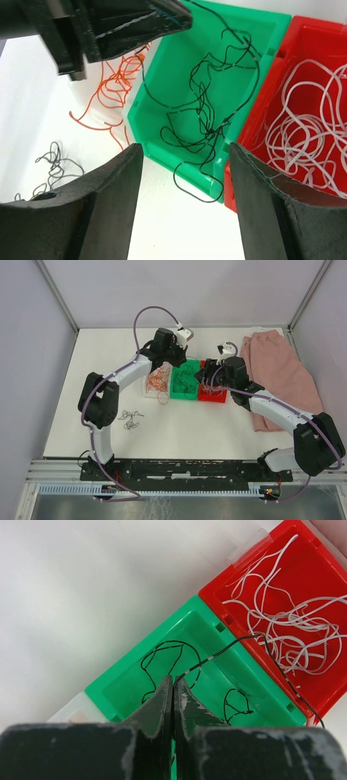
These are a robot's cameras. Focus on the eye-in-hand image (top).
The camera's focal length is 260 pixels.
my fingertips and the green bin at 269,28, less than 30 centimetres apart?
yes
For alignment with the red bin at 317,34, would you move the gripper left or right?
right
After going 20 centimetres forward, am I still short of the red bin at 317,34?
no
